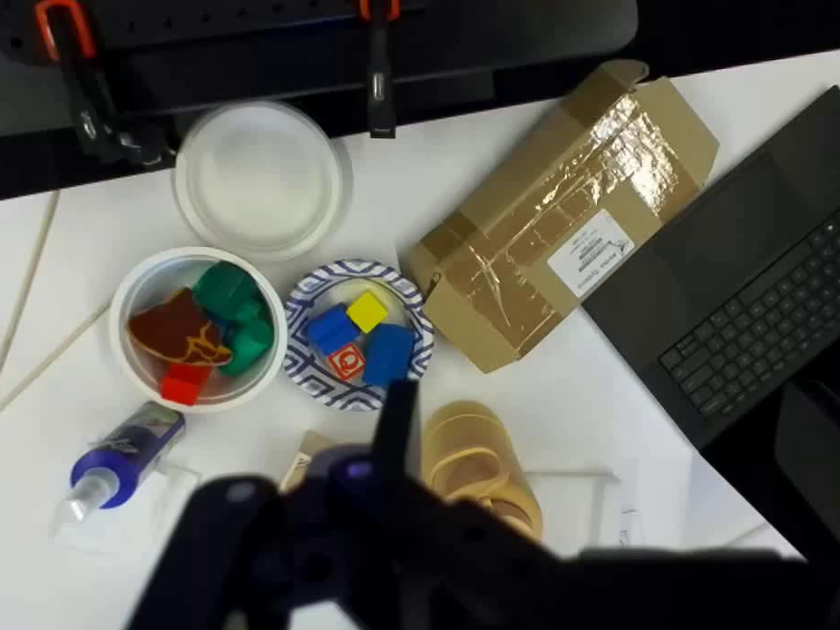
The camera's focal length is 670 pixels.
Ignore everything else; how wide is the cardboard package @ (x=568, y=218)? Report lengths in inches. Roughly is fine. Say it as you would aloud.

Six inches

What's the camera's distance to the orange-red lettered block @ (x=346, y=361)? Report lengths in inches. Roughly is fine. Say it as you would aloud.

Twenty-six inches

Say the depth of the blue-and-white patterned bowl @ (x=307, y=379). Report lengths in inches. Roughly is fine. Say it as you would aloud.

Twenty-six inches

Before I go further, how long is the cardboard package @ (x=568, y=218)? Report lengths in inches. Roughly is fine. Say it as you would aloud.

Twelve inches

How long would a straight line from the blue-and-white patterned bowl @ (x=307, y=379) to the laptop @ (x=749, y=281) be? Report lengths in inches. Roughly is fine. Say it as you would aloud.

Nineteen inches

